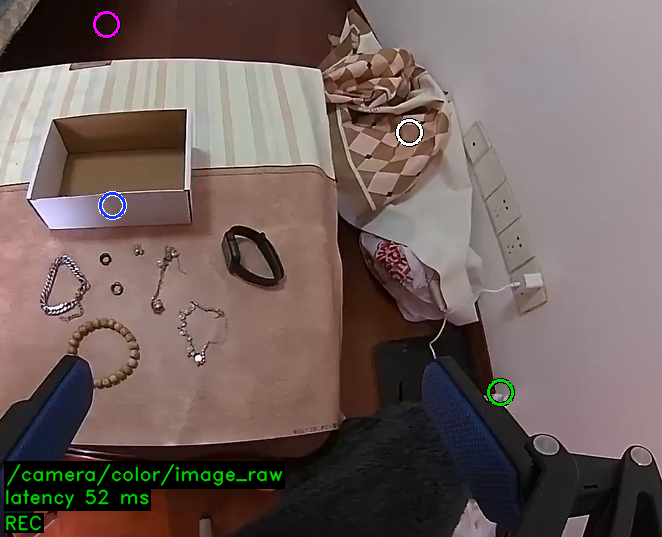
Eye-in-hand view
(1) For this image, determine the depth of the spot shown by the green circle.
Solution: 82.9 cm.
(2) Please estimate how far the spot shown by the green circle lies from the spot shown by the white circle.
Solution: 63.4 cm.
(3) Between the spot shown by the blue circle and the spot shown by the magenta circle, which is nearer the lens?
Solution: The spot shown by the blue circle.
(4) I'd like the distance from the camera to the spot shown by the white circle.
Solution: 87.4 cm.
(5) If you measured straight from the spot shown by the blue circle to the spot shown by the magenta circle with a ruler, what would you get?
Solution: 131.9 cm.
